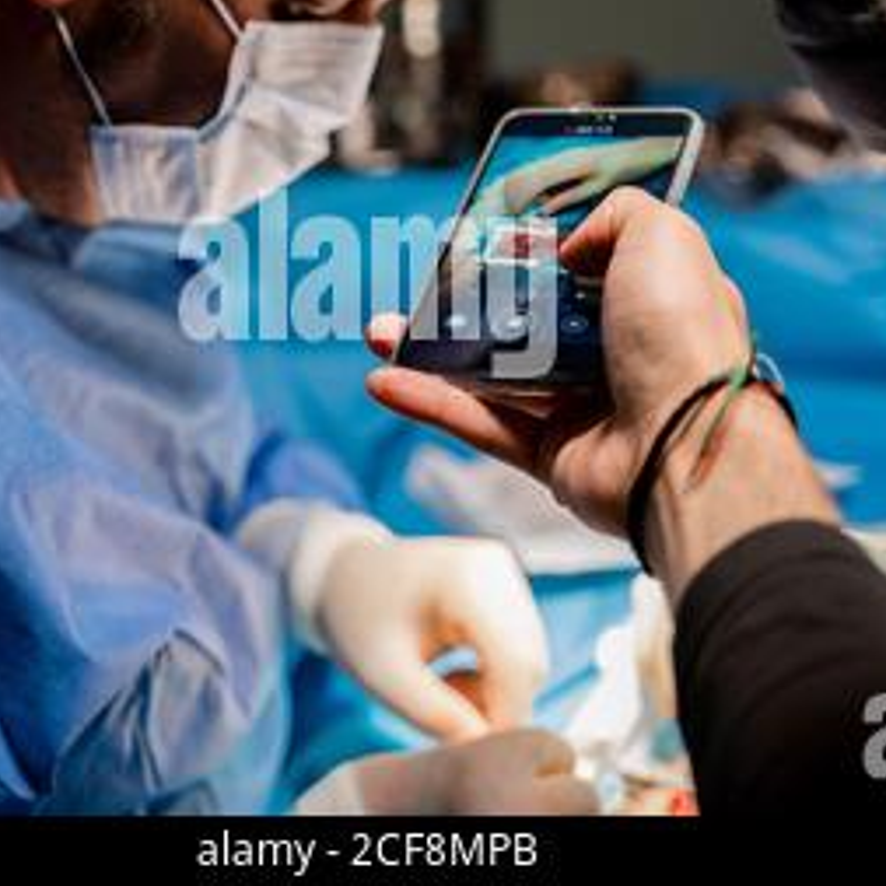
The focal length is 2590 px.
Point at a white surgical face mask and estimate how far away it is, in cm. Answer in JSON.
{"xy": [246, 124], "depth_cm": 115.4}
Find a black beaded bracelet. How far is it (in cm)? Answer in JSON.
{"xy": [677, 428], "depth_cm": 94.2}
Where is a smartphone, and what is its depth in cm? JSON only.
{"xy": [520, 239], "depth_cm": 110.2}
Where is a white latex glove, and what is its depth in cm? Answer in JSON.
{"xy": [411, 614], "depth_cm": 121.8}
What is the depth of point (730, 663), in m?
0.880
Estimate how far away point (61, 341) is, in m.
1.214
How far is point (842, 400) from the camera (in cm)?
130.8
